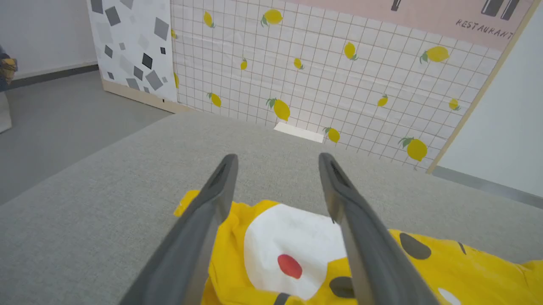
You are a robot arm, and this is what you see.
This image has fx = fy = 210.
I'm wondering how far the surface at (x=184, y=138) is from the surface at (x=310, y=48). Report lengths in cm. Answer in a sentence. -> The real-world distance between the surface at (x=310, y=48) and the surface at (x=184, y=138) is approximately 63.4 centimeters.
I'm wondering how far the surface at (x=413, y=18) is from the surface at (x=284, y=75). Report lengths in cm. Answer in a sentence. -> The real-world distance between the surface at (x=284, y=75) and the surface at (x=413, y=18) is approximately 47.4 centimeters.
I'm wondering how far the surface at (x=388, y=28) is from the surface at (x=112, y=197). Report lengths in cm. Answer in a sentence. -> The real-world distance between the surface at (x=112, y=197) and the surface at (x=388, y=28) is approximately 86.5 centimeters.
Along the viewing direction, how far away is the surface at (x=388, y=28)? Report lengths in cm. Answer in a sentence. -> The camera depth at the surface at (x=388, y=28) is 68.3 centimeters.
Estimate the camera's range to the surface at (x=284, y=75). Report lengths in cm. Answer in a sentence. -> The camera sees the surface at (x=284, y=75) at a depth of 86.6 centimeters.
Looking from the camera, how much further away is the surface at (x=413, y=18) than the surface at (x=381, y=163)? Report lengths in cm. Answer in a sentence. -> Relative to the camera, the surface at (x=413, y=18) is deeper than the surface at (x=381, y=163) by 25.2 centimeters.
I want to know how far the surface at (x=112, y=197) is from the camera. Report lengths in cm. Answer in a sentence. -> The z-distance from the camera to the surface at (x=112, y=197) is 23.8 centimeters.
